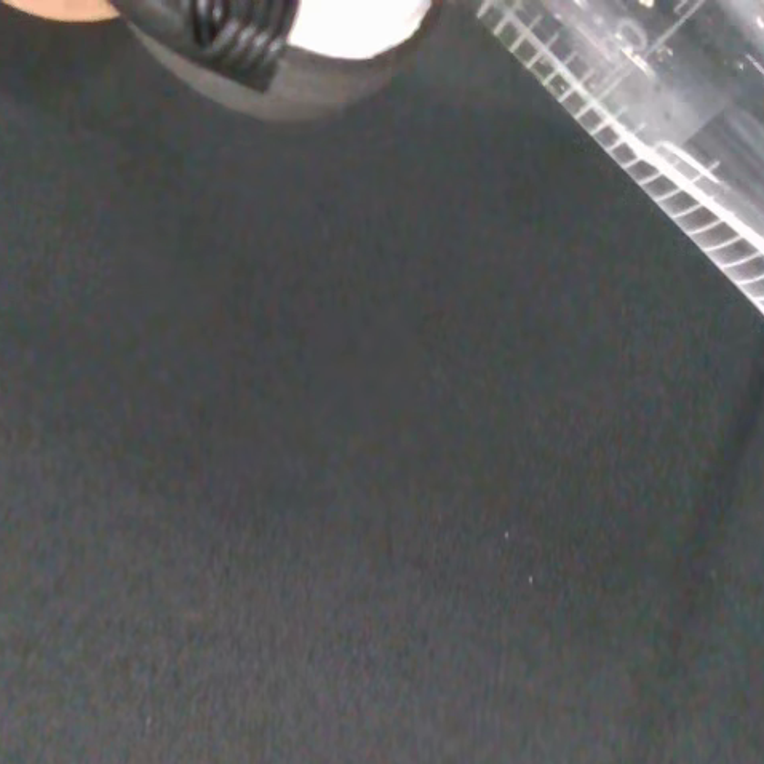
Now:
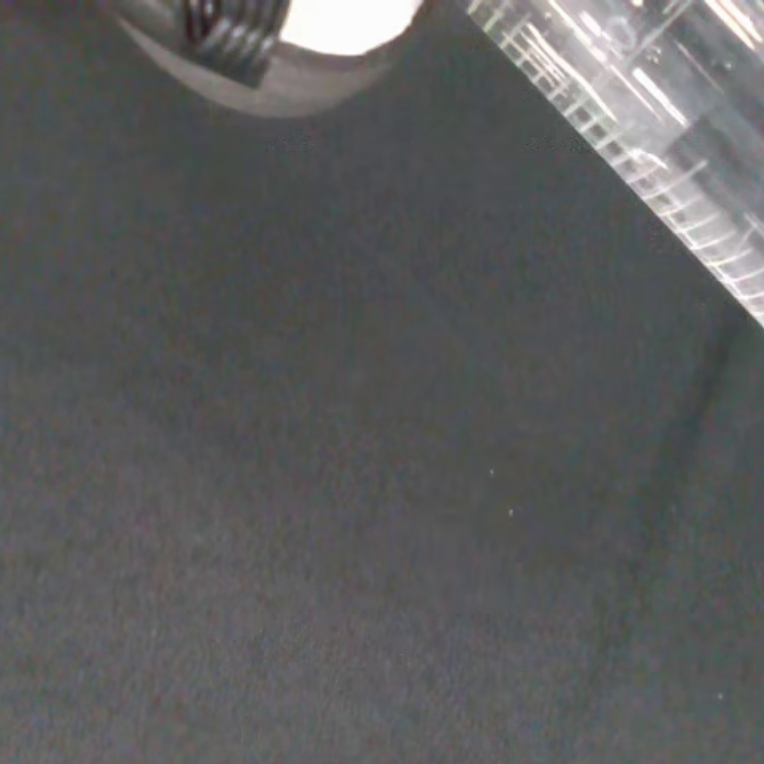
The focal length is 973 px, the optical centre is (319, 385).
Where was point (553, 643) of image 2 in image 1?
[588, 727]
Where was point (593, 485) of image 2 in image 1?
[620, 547]
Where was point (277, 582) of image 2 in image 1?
[279, 662]
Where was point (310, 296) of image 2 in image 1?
[302, 354]
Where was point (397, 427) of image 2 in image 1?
[400, 489]
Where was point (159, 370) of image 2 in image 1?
[148, 437]
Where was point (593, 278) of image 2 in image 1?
[603, 323]
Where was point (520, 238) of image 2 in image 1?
[520, 285]
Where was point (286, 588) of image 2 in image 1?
[289, 669]
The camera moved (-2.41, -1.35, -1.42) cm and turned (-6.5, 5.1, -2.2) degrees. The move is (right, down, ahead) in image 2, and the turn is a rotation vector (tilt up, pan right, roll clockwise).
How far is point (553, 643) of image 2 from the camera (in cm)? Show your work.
In image 1: (588, 727)
Lens distortion: small
Without the rotation = (588, 727) rotated by (6.5, -5.1, 2.2) degrees = (479, 610)
Shift in x = 479 - 553 = -74 px
Pixels from centre = 479 - 319 = 160 px
Depth = (focal length · move right - pixels from centre · move ahead) / shift = (973 · (-2.41) - 160 · (-1.42)) / (-74) = (-2344.93 - (-227.2)) / (-74) = -2117.73 / (-74) = 28.6 cm
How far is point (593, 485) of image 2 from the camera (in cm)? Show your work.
In image 1: (620, 547)
Lens distortion: small
Without the rotation = (620, 547) rotated by (6.5, -5.1, 2.2) degrees = (520, 442)
Shift in x = 520 - 593 = -73 px
Pixels from centre = 520 - 319 = 201 px
Depth = (focal length · move right - pixels from centre · move ahead) / shift = (973 · (-2.41) - 201 · (-1.42)) / (-73) = (-2344.93 - (-285.42)) / (-73) = -2059.51 / (-73) = 28.2 cm
